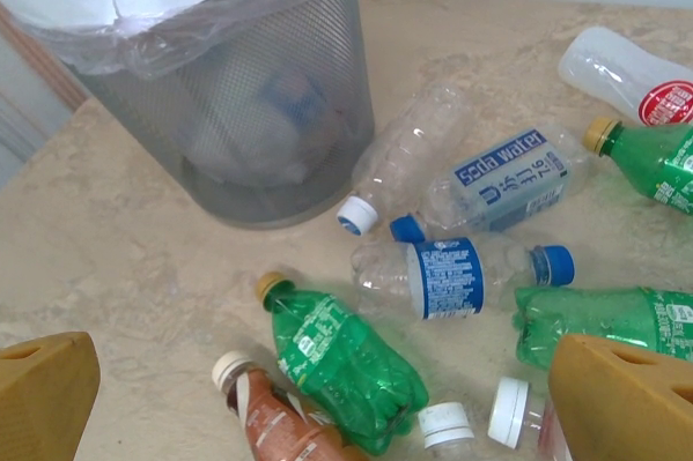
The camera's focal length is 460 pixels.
<question>Guess how far the tan cap @ 270,284 is from the lens. Measure in cm. No need to be exact. Leave out the unit.</question>
<answer>38</answer>
<question>If the end effector should aim straight at the cream cap @ 231,369, what in-plane move is needed? Measure in cm. No need to be exact.</question>
<answer>7 to the left; 20 down</answer>
<question>Is the red label @ 668,104 less than 20 centimetres from the gripper's fingertips?</question>
<answer>nope</answer>
